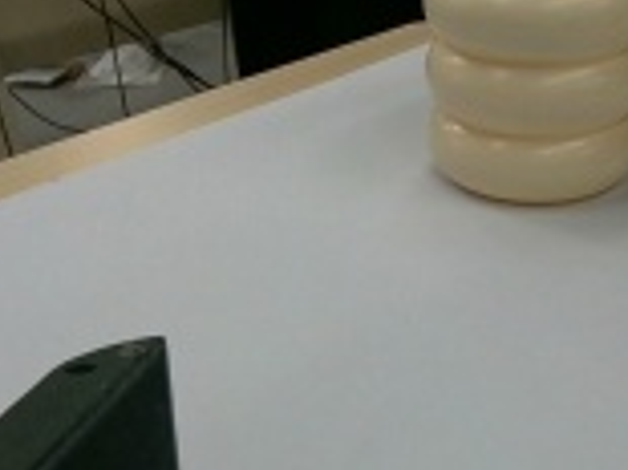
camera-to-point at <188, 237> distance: 40 centimetres.
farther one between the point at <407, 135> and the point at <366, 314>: The point at <407, 135>.
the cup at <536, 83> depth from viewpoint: 37 centimetres.
